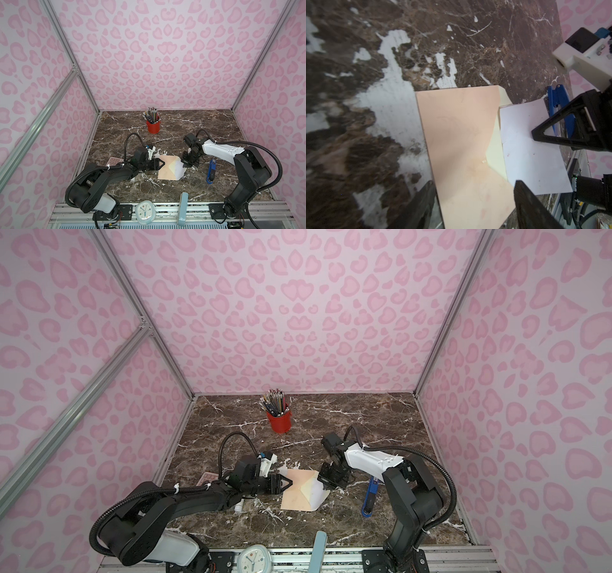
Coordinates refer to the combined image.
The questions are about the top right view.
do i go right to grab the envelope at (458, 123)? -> Nope.
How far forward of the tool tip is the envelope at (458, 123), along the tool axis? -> 56 millimetres along the approach axis.
